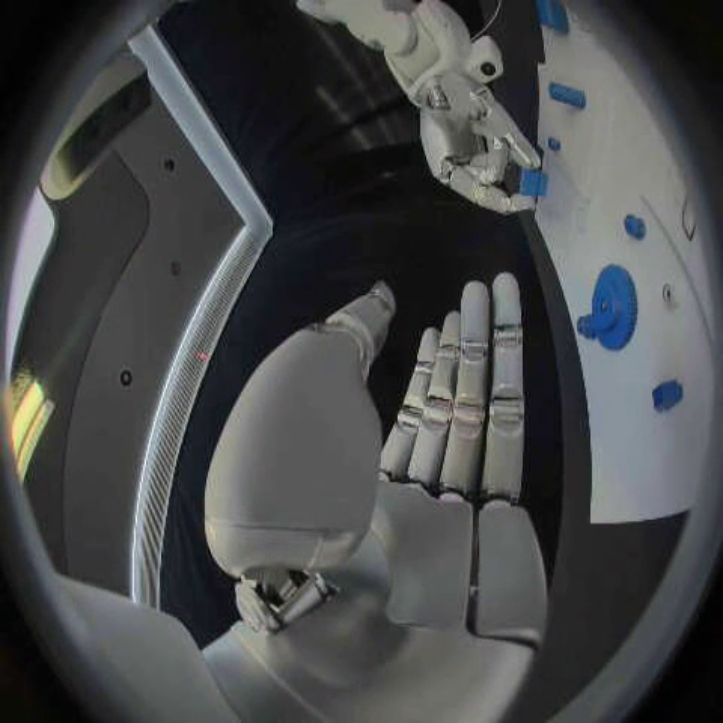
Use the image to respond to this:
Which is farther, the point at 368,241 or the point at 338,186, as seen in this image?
the point at 338,186

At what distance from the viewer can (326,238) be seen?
1052 millimetres

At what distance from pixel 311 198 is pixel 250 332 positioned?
2.907 feet

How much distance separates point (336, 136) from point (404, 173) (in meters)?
0.45

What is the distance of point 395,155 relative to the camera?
0.93 meters

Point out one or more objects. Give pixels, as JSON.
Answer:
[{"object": "gear", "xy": [607, 309]}]

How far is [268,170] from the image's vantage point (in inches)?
45.68

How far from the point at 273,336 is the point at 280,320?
0.08 meters

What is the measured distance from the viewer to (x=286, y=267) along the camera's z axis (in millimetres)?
1129

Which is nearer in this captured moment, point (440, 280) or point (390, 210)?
point (440, 280)

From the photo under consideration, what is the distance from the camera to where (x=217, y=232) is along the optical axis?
3.741 feet

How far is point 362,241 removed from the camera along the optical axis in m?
0.91

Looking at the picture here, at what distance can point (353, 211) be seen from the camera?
1038 mm

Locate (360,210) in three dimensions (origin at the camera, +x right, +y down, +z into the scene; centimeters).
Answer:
(-2.8, -66.9, 100.9)

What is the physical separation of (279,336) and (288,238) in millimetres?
707

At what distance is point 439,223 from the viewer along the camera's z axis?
74.5cm

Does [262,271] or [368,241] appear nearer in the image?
[368,241]

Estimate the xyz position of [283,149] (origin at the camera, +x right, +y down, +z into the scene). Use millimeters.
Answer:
(-553, -1144, 1027)
